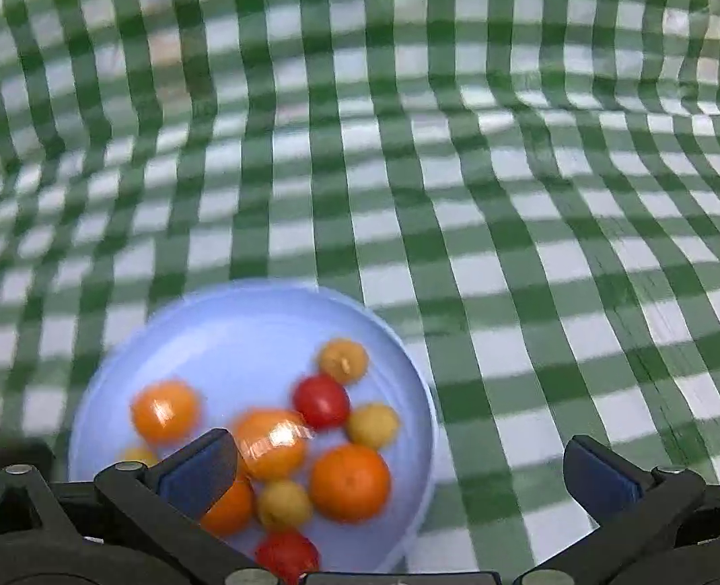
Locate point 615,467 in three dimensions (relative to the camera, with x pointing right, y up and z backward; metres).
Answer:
(0.054, -0.037, -0.094)

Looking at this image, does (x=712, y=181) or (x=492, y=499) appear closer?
(x=492, y=499)

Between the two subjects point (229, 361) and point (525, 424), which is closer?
point (525, 424)

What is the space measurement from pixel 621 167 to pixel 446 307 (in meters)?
0.234

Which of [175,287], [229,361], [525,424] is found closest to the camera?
[525,424]

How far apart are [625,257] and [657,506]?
0.294 meters

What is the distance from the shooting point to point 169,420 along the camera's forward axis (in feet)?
0.795

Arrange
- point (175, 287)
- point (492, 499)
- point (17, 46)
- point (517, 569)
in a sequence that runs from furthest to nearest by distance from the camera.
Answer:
point (17, 46) → point (175, 287) → point (492, 499) → point (517, 569)

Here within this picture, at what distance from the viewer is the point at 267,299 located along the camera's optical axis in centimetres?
29.7

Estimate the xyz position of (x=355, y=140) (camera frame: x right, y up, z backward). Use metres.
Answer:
(-0.005, 0.131, -0.421)

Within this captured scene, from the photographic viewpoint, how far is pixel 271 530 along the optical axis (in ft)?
0.694

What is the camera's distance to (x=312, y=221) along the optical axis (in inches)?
14.34

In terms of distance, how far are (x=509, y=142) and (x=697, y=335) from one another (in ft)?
0.729

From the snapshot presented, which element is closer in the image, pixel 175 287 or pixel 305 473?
pixel 305 473

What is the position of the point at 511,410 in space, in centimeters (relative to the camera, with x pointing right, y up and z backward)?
(8.3, -6.5, -26.4)

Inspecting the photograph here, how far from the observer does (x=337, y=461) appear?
220 millimetres

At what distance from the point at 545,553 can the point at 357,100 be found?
417mm

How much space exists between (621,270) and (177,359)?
0.295 m

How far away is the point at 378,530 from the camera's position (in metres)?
0.215

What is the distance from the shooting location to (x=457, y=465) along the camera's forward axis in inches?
9.66

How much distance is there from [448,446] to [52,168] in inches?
18.98

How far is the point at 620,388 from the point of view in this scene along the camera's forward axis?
0.264 meters

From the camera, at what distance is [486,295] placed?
12.28 inches
